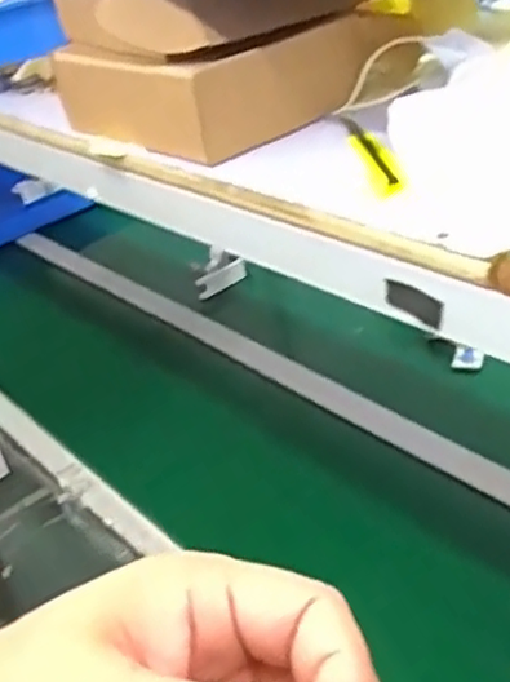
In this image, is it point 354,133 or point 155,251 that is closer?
point 354,133

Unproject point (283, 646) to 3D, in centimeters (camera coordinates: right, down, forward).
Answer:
(0.8, 8.1, 22.6)

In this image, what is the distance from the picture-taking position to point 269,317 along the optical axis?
1.515 metres

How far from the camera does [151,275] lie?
6.910 ft

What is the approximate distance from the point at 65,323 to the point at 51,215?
0.882ft

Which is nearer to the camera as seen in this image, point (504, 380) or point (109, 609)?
point (109, 609)

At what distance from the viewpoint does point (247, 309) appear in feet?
5.060

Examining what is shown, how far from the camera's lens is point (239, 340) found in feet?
4.779

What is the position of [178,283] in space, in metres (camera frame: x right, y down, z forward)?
(-0.194, -0.147, 2.104)

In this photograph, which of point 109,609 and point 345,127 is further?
point 345,127

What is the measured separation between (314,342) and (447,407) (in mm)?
287

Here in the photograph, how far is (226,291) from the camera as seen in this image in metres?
1.566

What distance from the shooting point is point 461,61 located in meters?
0.558

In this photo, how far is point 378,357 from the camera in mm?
1361

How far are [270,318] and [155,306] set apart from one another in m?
0.292

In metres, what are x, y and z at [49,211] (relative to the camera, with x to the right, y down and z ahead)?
(-0.490, -0.310, 1.962)

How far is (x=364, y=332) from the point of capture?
1363 millimetres

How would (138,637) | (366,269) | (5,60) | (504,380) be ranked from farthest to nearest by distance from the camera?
(504,380) → (5,60) → (366,269) → (138,637)

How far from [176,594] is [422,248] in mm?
273

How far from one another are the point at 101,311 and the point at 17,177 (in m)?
0.477

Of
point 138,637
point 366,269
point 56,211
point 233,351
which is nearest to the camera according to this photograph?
point 138,637

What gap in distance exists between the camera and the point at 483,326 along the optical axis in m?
0.437

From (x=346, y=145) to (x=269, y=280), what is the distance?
0.957 meters
